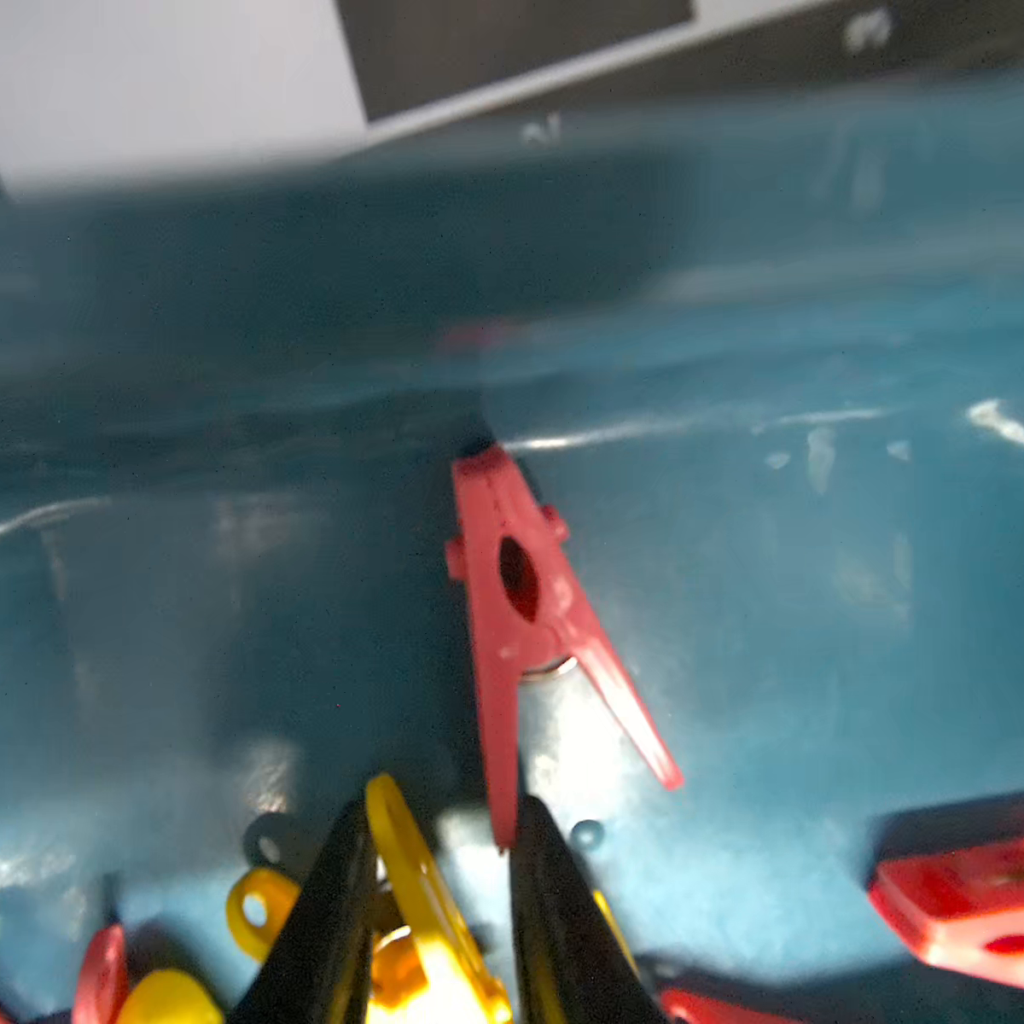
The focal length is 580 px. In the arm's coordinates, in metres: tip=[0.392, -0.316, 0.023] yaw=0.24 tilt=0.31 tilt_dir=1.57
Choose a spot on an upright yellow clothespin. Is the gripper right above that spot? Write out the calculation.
Upright yellow clothespin: pixel (410, 870)
Spot straight below the gripper: (435, 822)
Error right in the image ≈ -0.005 m
Error up in the image ≈ 0.000 m
Image right, in the arm's axes = (cos(yaw), sin(yaw)) = (cos(0.24), sin(0.24)) = (0.971, 0.238)
Image up, in the arm's axes = (-sin(yaw), cos(yaw)) = (-0.238, 0.971)
Move = error right * image right + error up * image up = -0.005 * (0.971, 0.238) + 0.000 * (-0.238, 0.971) = (-0.005, -0.001) m
New position = tip + move = (0.392, -0.316) + (-0.005, -0.001) = (0.387, -0.317) m
Distance to move = sqrt((-0.005)^2 + (-0.001)^2) = 0.005 m
Lined up (within 0.02 m)? 0.005 < 0.02, so yes
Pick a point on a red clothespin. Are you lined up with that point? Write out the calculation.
Red clothespin: pixel (518, 604)
Spot straight below the gripper: (435, 822)
Error right in the image ≈ 0.010 m
Error up in the image ≈ 0.040 m
Image right, in the arm's axes = (cos(yaw), sin(yaw)) = (cos(0.24), sin(0.24)) = (0.971, 0.238)
Image up, in the arm's axes = (-sin(yaw), cos(yaw)) = (-0.238, 0.971)
Move = error right * image right + error up * image up = 0.010 * (0.971, 0.238) + 0.040 * (-0.238, 0.971) = (0.000, 0.041) m
New position = tip + move = (0.392, -0.316) + (0.000, 0.041) = (0.392, -0.275) m
Distance to move = sqrt(0.000^2 + 0.041^2) = 0.041 m
Lined up (within 0.02 m)? 0.041 >= 0.02, so no
